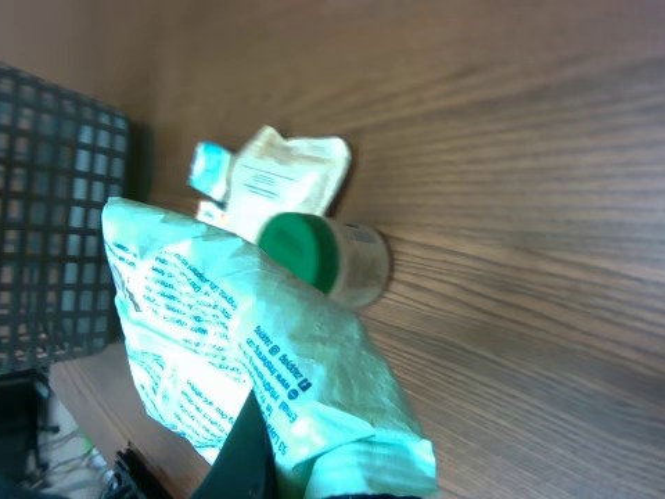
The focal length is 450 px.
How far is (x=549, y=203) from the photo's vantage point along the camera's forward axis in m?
0.27

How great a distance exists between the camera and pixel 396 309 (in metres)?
0.34

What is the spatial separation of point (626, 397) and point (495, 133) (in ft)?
0.57

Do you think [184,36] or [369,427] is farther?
[184,36]

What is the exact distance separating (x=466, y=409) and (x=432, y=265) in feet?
0.33

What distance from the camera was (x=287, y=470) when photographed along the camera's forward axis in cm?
6.3

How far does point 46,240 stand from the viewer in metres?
0.54

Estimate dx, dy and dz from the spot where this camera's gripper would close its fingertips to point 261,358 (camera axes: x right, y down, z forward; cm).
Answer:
(-1.0, -1.5, -1.5)

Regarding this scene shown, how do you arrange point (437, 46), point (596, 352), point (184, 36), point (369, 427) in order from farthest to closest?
1. point (184, 36)
2. point (437, 46)
3. point (596, 352)
4. point (369, 427)

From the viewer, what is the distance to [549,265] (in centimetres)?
27.1

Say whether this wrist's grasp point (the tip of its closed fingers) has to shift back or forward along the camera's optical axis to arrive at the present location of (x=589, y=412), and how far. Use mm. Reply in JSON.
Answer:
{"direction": "forward", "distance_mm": 156}

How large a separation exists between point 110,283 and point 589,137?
0.58 meters

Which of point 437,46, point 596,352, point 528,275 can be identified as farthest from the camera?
point 437,46

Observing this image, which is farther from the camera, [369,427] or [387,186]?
[387,186]

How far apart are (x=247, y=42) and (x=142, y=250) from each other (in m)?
0.47

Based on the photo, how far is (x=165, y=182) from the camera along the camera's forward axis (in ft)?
2.00

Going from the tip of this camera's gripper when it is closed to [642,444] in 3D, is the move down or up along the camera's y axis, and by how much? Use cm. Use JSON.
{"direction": "down", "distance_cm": 6.6}

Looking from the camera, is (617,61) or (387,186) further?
(387,186)

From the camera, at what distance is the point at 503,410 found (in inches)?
11.12

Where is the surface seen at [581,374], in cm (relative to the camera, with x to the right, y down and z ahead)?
(14.0, 7.0, 25.5)

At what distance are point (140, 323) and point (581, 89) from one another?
0.900ft

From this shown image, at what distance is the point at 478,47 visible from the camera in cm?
31.3

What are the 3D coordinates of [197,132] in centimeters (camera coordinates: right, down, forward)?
(-17.1, -14.8, 56.3)

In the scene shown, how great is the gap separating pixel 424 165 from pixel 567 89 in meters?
0.10

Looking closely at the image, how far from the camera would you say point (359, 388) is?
0.249 ft

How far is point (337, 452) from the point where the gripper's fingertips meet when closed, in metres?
0.03

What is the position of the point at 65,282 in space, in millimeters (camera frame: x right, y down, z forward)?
(-341, 42, 561)
